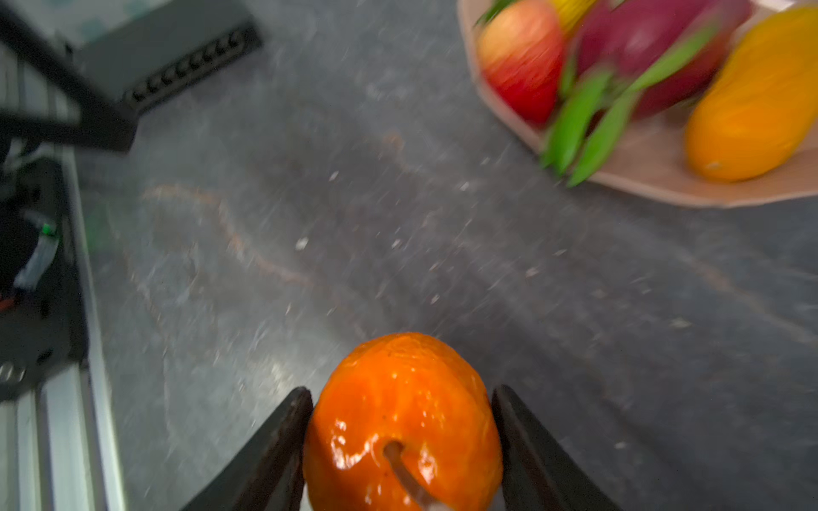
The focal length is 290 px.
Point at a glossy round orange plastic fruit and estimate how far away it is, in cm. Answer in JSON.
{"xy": [401, 425], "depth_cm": 7.5}
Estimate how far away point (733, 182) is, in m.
0.162
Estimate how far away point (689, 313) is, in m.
0.176
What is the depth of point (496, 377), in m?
0.173
